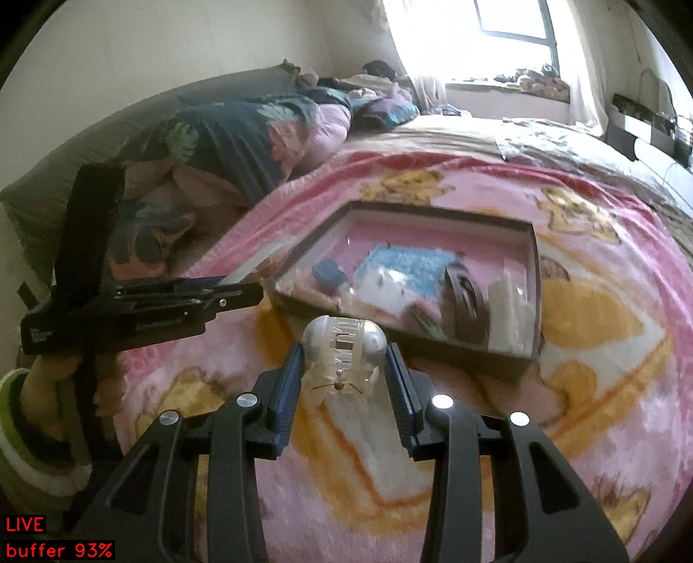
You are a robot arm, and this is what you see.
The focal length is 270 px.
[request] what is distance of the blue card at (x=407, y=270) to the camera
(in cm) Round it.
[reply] 32
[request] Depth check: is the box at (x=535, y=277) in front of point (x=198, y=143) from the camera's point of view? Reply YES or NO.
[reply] YES
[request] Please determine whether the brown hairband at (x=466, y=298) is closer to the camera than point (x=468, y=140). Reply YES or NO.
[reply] YES
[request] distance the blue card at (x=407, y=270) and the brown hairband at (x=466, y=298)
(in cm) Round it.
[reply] 10
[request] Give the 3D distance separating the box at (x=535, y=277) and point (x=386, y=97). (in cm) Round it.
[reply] 143
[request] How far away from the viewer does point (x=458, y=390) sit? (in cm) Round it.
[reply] 20
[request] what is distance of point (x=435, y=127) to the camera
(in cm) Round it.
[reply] 104
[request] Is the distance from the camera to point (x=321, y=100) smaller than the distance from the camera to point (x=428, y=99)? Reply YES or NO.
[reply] YES
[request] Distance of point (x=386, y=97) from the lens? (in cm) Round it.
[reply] 121
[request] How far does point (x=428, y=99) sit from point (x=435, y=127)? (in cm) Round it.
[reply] 144
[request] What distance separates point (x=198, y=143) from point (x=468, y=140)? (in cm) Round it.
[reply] 88
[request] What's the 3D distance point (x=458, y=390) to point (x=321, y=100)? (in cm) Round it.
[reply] 113
